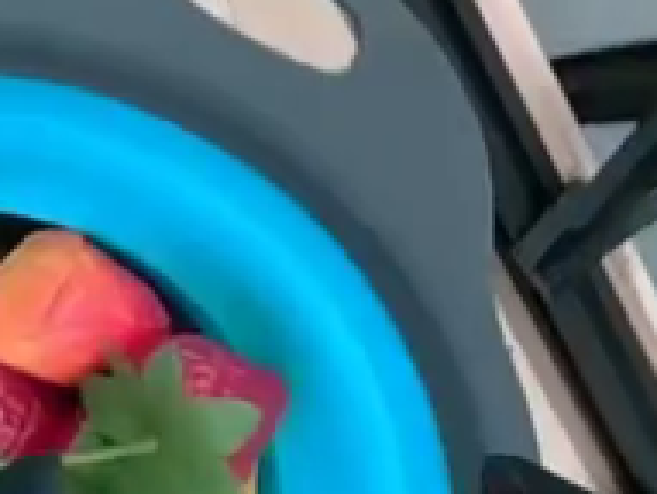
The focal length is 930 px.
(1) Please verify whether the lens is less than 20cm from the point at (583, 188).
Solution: No.
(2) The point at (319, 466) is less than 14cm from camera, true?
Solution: No.
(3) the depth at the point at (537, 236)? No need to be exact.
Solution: 29cm.
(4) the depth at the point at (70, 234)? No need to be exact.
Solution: 18cm.
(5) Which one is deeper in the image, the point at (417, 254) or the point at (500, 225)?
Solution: The point at (500, 225).
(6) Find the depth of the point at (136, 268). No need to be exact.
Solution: 18cm.
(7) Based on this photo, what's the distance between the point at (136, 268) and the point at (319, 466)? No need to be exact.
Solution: 6cm.
